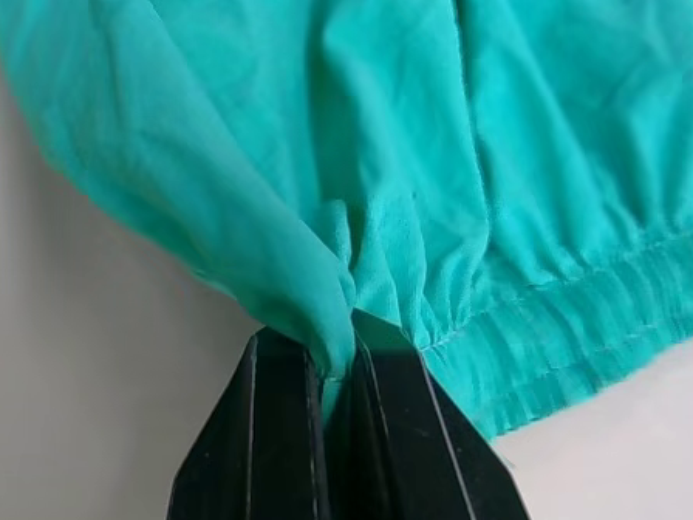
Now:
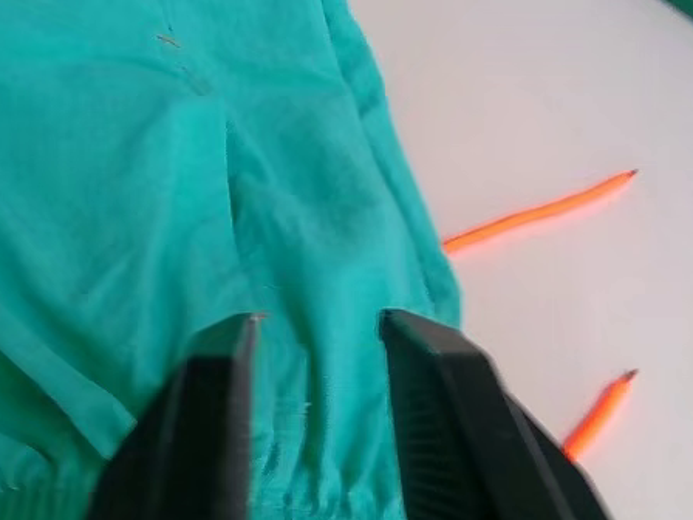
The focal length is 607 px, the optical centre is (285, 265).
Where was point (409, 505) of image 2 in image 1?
on the gripper
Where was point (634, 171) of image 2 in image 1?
out of view
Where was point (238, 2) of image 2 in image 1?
out of view
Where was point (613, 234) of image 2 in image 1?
out of view
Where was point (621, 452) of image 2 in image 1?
out of view
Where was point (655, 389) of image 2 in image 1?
out of view
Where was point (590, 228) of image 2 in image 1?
out of view
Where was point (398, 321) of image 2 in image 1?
on the gripper
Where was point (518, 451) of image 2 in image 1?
on the gripper
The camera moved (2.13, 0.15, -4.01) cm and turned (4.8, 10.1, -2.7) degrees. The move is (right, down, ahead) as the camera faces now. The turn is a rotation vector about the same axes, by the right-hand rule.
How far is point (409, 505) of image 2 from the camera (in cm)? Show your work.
In image 1: it moves with the camera, so can't triangulate
Depth ≈ 8.3 cm
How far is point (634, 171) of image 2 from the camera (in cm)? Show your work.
In image 1: out of view, so can't triangulate
Depth ≈ 29.4 cm
